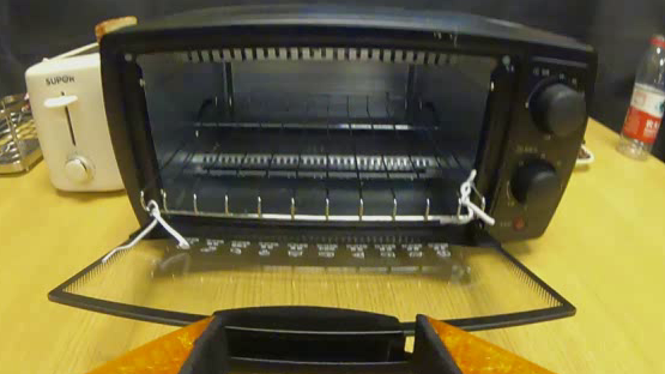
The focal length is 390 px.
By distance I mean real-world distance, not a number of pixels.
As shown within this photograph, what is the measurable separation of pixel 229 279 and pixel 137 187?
0.306 feet

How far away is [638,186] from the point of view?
0.389 m

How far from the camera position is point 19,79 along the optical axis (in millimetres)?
561

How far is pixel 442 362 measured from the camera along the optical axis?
4.23 inches

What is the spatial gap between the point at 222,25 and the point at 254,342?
176mm

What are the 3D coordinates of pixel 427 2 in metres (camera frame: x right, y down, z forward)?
(0.168, -0.366, 0.589)

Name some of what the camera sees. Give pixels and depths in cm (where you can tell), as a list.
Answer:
- toaster oven [349,124]
- wire holder [10,133]
- white toaster [73,124]: 29.4 cm
- water bottle [646,101]
- oven door [318,281]: 25.5 cm

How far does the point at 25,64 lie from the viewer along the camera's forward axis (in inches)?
21.58

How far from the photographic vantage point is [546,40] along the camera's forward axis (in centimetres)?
19.7

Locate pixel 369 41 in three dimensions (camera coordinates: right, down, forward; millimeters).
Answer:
(20, -87, 189)

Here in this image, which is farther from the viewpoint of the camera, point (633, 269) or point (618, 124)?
point (618, 124)

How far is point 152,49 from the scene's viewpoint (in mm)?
184

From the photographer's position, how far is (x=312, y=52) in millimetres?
191

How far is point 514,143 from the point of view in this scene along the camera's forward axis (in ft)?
0.746

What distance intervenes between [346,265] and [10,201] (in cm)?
35.8

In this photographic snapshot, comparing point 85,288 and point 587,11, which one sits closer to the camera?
point 85,288

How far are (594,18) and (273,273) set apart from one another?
848 millimetres

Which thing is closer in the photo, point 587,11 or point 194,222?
point 194,222
